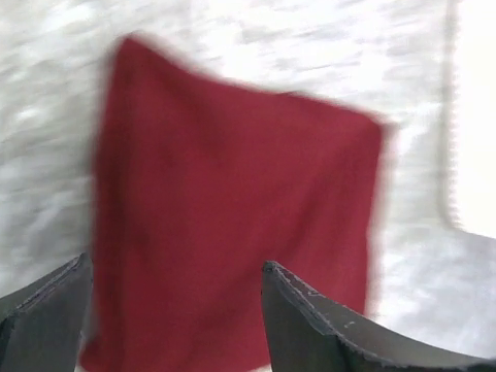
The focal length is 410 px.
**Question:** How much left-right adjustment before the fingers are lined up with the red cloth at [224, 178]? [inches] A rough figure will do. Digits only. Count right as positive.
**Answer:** 1

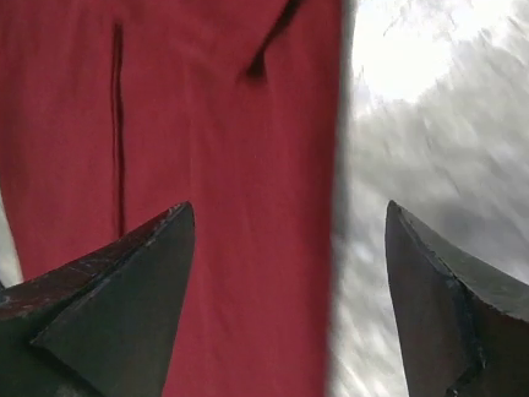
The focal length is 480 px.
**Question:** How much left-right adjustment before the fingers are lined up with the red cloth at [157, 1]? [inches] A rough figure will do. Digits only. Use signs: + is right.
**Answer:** -2

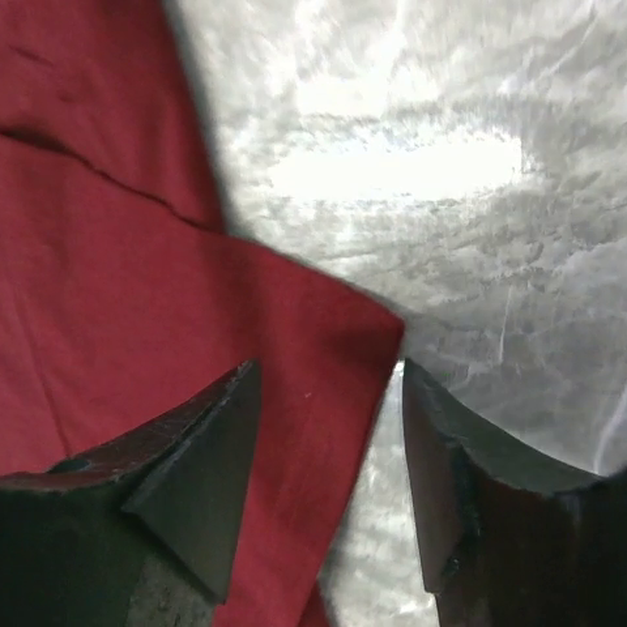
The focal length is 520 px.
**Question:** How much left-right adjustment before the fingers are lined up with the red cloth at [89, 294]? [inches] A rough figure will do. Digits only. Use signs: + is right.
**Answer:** -4

